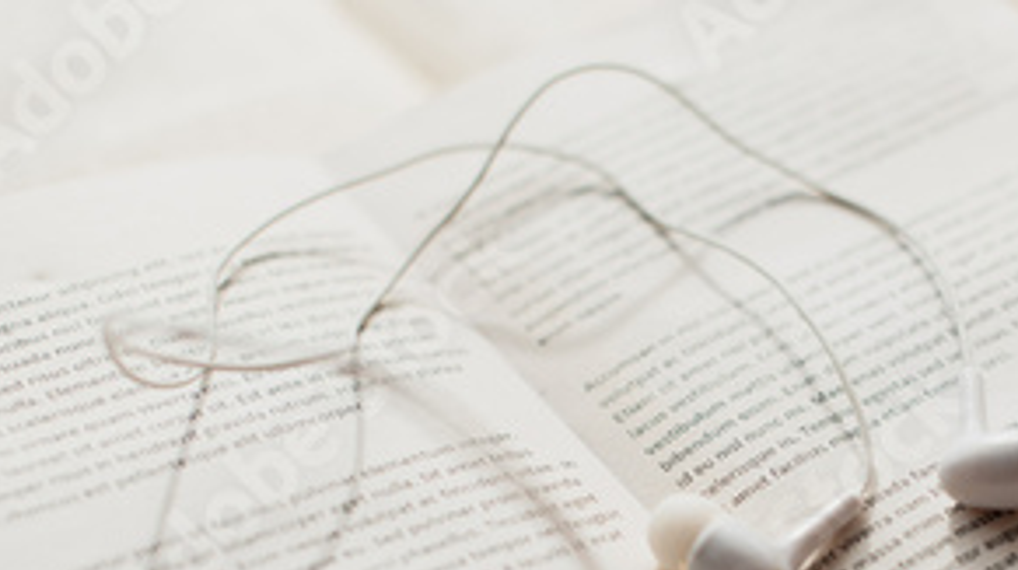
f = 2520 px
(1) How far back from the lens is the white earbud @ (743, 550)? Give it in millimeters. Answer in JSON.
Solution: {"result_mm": 304}
